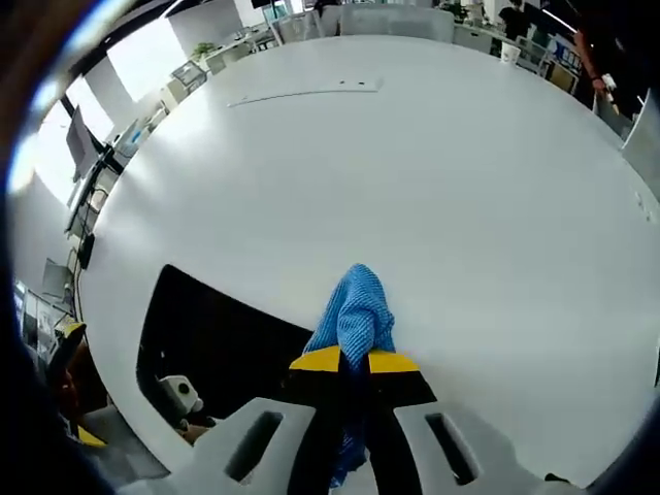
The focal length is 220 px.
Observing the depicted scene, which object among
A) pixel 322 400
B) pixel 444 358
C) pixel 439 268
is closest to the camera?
pixel 322 400

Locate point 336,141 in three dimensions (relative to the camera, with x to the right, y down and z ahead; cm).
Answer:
(-0.5, -11.7, 21.3)

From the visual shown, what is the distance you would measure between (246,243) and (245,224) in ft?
0.069

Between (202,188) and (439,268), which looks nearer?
(439,268)

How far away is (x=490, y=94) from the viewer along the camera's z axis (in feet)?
0.810

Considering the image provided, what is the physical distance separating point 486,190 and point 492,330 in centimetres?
12.5

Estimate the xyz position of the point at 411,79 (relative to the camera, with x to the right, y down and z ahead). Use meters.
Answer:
(0.122, -0.295, 0.274)

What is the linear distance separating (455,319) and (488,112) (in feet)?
0.999

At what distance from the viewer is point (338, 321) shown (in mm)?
106

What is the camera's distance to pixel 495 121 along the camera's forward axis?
21.0cm

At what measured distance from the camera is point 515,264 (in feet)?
0.437

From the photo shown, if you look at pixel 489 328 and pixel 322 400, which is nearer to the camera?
pixel 322 400

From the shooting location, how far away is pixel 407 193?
0.566 feet

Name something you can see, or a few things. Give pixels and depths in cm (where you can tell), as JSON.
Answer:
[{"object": "blue cloth", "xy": [357, 309], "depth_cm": 10.6}, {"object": "white table", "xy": [413, 165], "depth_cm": 18.5}, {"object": "mirror", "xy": [217, 345]}]

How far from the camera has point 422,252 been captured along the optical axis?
5.89 inches

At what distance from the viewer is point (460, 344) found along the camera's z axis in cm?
11.9

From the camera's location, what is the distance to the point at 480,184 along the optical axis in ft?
0.551

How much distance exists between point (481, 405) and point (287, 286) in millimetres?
167
